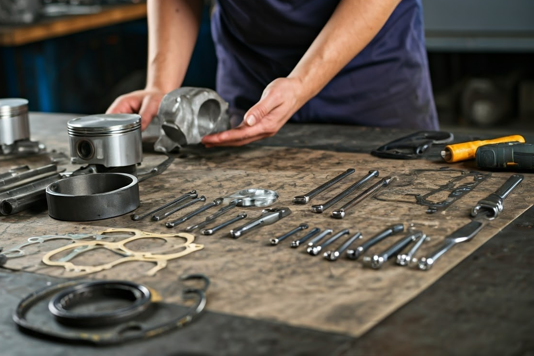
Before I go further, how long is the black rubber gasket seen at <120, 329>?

0.6 ft or so.

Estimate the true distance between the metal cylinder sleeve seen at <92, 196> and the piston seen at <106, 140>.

About 0.5 ft, straight-line.

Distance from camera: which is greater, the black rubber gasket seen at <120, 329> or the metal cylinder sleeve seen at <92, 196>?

The metal cylinder sleeve, I'd say.

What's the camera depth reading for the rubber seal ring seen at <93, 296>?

Roughly 3.5 ft from the viewpoint.

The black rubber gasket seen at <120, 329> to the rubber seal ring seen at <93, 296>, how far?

Just about 0.2 ft.

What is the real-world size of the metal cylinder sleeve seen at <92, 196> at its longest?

I make the metal cylinder sleeve seen at <92, 196> about 0.3 ft.

